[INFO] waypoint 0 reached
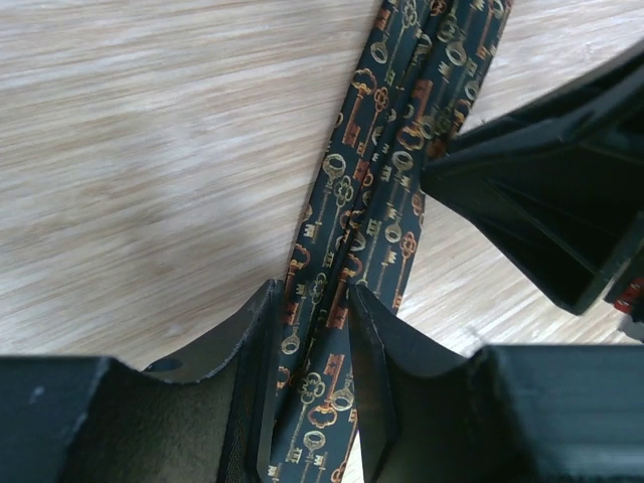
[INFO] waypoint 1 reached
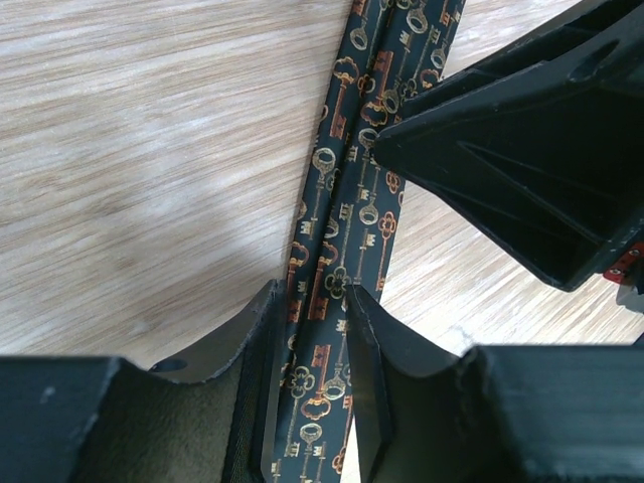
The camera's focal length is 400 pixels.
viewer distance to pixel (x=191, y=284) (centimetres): 14
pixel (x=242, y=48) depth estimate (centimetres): 14
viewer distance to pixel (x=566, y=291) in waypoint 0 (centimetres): 13
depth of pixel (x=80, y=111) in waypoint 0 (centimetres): 12
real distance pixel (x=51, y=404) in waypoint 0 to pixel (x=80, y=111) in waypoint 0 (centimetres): 11
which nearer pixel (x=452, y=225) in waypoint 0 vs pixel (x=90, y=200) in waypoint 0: pixel (x=90, y=200) in waypoint 0
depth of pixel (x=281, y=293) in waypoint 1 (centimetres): 14
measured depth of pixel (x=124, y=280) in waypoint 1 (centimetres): 13
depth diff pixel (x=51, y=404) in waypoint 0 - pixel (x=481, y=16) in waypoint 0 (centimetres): -14
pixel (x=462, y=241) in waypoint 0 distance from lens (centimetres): 20
